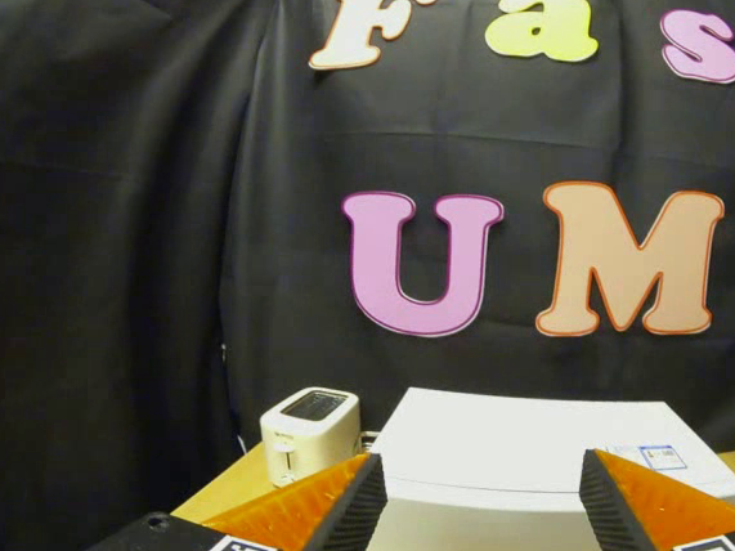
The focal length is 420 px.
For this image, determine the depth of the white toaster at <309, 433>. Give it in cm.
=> 59.2
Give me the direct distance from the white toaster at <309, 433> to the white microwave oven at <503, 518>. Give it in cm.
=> 37.3
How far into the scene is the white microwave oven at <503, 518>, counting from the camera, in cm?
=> 28.0
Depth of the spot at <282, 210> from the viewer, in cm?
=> 85.4
